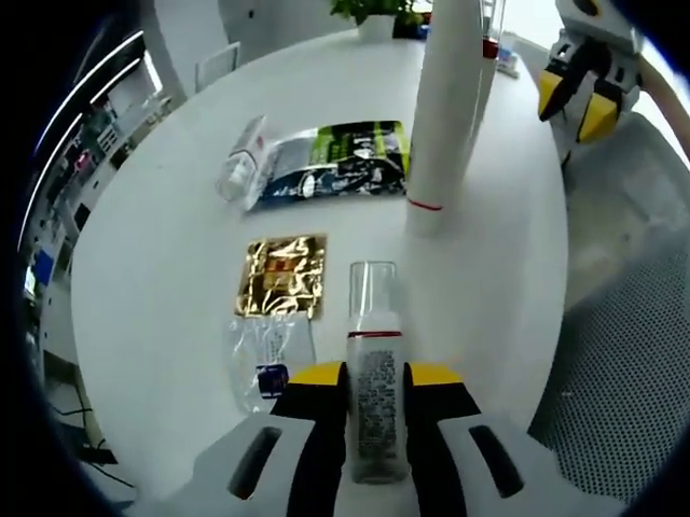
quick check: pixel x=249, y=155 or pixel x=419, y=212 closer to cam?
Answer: pixel x=419, y=212
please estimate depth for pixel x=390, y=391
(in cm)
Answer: 9.4
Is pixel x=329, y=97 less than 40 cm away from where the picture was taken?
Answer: Yes
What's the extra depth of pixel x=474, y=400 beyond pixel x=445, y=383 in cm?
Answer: 3.0
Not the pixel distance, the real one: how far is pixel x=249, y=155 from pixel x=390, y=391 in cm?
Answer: 23.4
